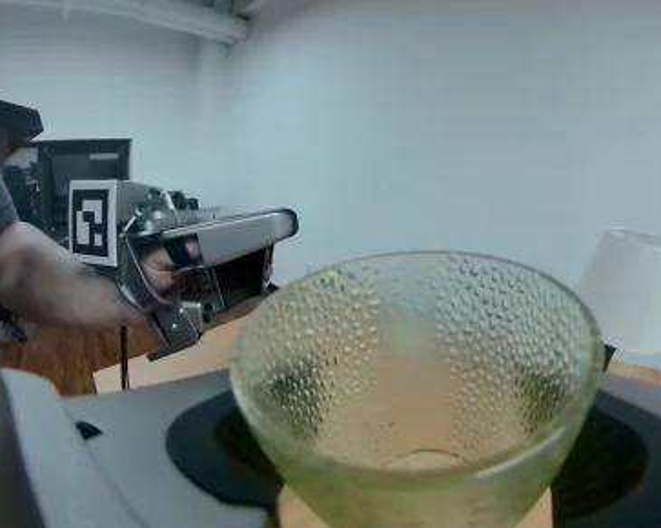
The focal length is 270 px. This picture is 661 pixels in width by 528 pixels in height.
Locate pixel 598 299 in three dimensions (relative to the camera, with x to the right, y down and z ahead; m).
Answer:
(0.415, 0.075, 0.308)

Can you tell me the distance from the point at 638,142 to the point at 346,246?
1.68m

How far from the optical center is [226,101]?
8.760ft

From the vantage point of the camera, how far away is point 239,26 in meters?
2.20

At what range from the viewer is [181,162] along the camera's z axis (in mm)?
3036

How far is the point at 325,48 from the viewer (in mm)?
1597

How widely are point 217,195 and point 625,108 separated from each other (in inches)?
135.37

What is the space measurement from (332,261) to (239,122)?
169.5 centimetres

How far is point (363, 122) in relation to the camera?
1509 mm

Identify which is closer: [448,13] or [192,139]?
[448,13]

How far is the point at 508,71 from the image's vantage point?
86.1 cm

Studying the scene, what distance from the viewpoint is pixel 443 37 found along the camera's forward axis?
102.6 centimetres

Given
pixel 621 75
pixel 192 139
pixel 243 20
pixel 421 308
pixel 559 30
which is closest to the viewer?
pixel 421 308

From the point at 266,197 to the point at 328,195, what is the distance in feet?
2.53

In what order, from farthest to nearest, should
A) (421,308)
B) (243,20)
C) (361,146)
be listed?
1. (243,20)
2. (361,146)
3. (421,308)

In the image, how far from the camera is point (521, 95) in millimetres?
857

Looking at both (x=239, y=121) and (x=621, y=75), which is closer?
(x=621, y=75)

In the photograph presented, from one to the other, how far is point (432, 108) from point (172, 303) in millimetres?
1386

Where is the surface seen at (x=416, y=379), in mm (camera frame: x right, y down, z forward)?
(31, 45, 101)

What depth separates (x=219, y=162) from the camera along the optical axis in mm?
2886

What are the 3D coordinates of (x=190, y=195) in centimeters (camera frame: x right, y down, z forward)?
(-166.6, -74.2, 320.9)

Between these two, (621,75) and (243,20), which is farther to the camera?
(243,20)

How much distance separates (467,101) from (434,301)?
1.36 m
